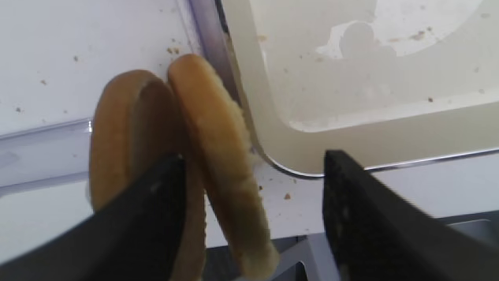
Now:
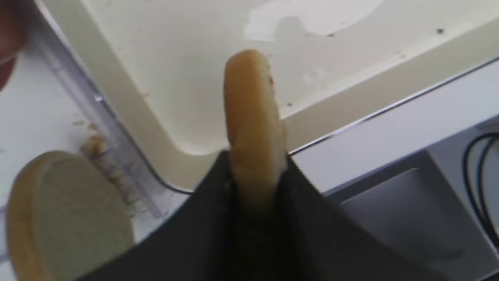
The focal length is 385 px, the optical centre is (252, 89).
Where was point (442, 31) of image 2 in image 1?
out of view
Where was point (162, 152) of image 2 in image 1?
[262, 112]
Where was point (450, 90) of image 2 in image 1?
out of view
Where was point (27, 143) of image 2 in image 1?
[110, 57]
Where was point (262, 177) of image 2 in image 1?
moved
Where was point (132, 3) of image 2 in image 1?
out of view
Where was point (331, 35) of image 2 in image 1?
out of view
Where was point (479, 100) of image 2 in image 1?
out of view
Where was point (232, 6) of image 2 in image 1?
out of view
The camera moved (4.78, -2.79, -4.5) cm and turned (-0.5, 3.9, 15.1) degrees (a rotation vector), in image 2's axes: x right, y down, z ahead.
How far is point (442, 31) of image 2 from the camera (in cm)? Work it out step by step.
Same point in image 1: out of view, so can't triangulate
Depth ≈ 22.8 cm
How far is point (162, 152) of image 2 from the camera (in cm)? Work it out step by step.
Same point in image 1: (262, 112)
Lens distortion: small
Corrected for the turn = (262, 112) rotated by (0.5, -3.9, -15.1) degrees = (241, 109)
Disparity in x = 241 - 162 = 79 px
Pixels from centre = 241 - 252 = -11 px
Depth = (focal length * move right - pixels from centre * move ahead) / disparity = (385 * 4.78 - (-11) * (-4.5)) / 79 = (1840.3 - 49.5) / 79 = 1790.8 / 79 = 22.7 cm
